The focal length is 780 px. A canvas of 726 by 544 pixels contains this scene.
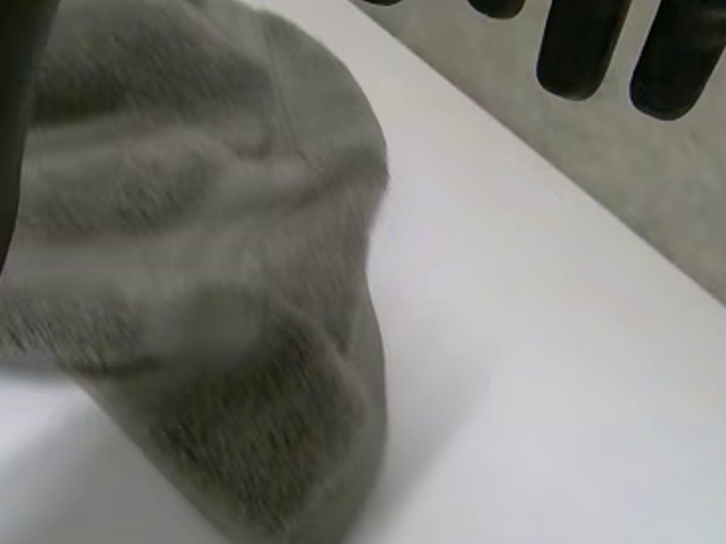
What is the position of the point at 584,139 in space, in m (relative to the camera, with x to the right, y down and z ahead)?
(0.178, -0.107, 0.625)

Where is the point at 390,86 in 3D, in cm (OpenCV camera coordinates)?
(2.1, -13.8, 57.8)

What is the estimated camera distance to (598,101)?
2.005 ft

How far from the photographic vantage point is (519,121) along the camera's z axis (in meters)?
0.64

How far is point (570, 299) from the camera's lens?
480mm

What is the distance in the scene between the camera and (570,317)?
463mm

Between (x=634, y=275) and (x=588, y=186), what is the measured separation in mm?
104

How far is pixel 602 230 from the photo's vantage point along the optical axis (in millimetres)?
590

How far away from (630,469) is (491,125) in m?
0.32

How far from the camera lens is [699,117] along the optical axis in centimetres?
58.1

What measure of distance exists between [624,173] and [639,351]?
19.5 cm

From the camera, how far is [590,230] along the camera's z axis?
1.898 feet

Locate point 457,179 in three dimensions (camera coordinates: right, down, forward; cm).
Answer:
(6.4, -6.2, 52.3)

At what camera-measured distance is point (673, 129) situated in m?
0.59

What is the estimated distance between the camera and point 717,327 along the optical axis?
56.7cm
